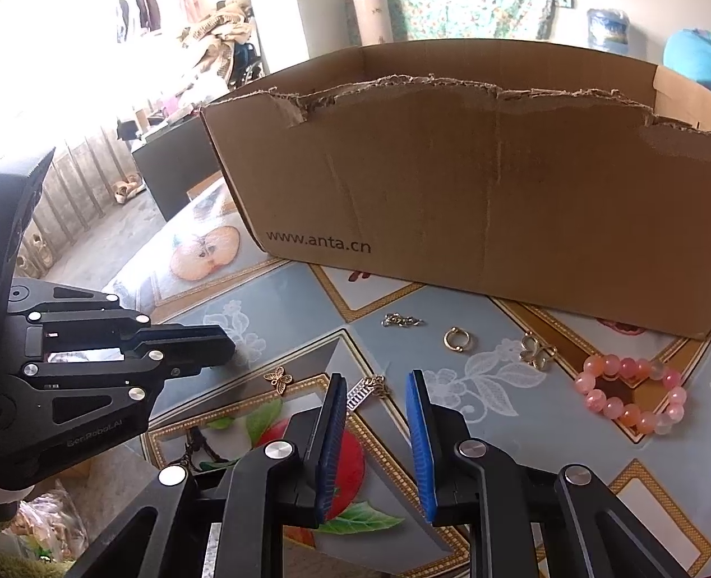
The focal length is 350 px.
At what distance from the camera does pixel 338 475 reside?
139 mm

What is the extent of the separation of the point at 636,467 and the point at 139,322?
0.27 meters

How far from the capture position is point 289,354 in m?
0.19

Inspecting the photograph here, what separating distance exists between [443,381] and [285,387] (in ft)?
0.27

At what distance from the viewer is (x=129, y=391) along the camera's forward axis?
12.3 centimetres

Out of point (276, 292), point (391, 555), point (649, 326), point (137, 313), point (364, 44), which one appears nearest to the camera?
point (391, 555)

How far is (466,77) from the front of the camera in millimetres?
275

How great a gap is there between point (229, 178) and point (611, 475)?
27.7cm

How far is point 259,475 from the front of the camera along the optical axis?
67mm

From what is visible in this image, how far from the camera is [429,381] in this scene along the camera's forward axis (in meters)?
0.16

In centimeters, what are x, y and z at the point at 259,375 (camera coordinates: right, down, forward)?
(-5.5, 4.9, 18.7)

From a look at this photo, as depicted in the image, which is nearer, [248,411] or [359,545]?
[359,545]

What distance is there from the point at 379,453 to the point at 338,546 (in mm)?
48

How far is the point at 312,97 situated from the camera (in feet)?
0.48

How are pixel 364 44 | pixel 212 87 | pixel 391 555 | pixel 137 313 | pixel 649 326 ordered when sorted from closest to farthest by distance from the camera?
pixel 391 555, pixel 649 326, pixel 137 313, pixel 212 87, pixel 364 44

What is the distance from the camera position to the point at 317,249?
226mm

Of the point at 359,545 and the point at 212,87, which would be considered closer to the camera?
the point at 359,545

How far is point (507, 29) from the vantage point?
143.6cm

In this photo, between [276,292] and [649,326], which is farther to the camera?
[276,292]

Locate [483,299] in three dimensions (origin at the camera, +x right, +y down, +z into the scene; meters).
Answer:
(0.075, 0.006, 0.193)

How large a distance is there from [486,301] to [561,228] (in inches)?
2.75

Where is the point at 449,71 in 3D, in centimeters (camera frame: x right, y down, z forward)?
(8.7, -21.2, 27.9)

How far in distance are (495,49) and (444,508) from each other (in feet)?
1.12
